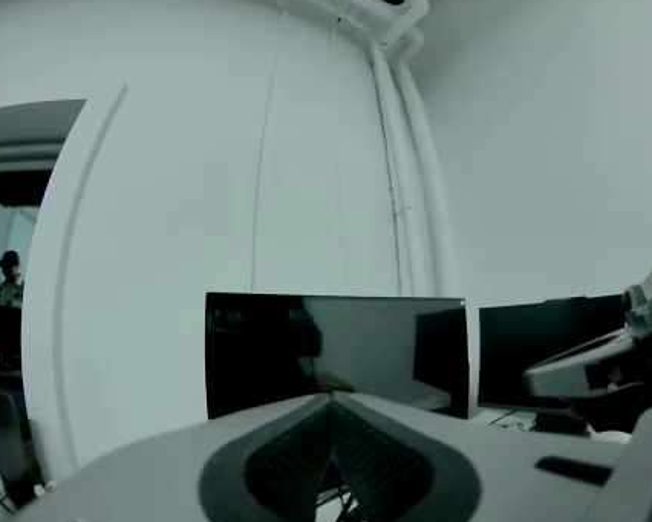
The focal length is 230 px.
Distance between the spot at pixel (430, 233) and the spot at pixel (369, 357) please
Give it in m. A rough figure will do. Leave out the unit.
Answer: 0.72
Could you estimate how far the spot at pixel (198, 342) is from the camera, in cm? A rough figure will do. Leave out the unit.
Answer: 47
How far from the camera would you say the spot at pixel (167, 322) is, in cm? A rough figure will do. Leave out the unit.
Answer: 45
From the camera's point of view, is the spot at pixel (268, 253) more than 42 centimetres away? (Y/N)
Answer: Y
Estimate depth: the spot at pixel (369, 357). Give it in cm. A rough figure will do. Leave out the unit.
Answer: 41
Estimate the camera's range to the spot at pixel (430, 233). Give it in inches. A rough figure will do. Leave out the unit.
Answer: 37
